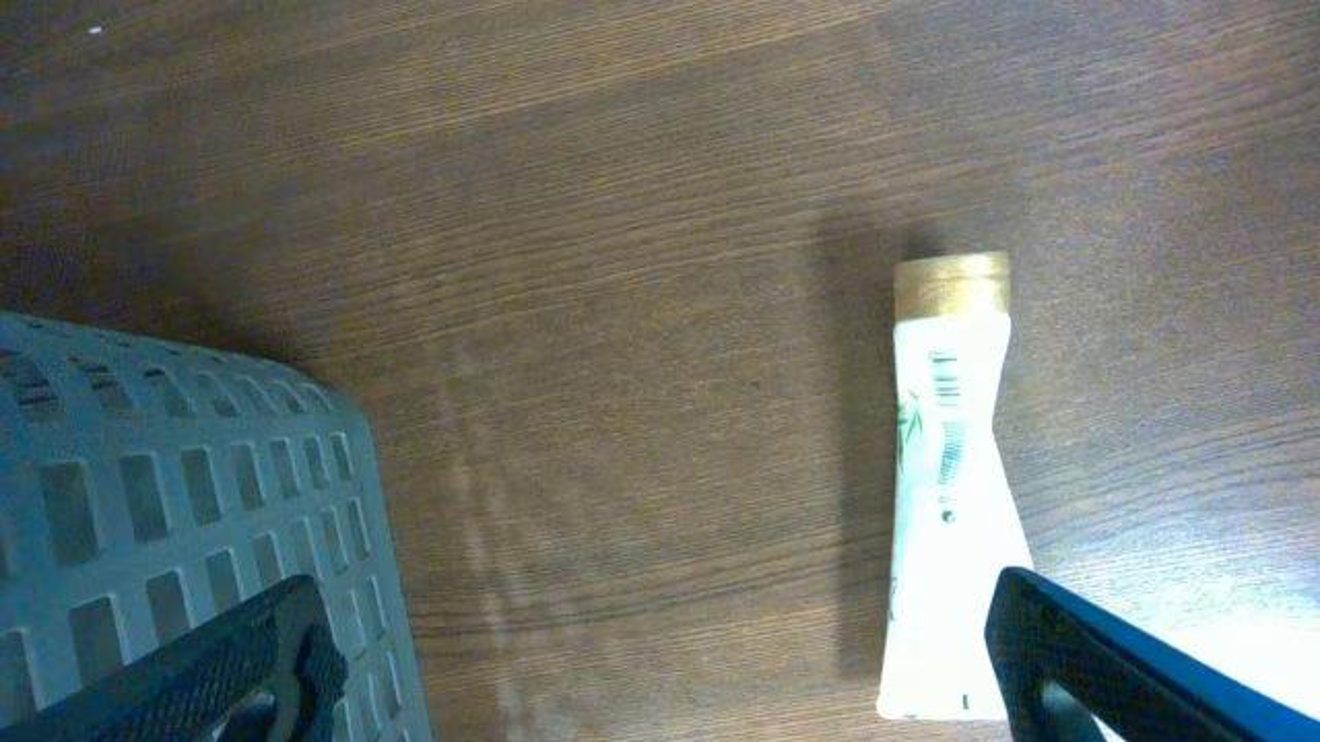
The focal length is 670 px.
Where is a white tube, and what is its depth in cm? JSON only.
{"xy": [960, 538], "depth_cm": 29.6}
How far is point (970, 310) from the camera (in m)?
0.287
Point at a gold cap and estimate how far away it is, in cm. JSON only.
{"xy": [955, 285], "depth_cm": 29.1}
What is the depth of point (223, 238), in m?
0.375
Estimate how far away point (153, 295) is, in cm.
38.0
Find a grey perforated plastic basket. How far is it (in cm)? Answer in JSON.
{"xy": [190, 477], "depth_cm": 21.4}
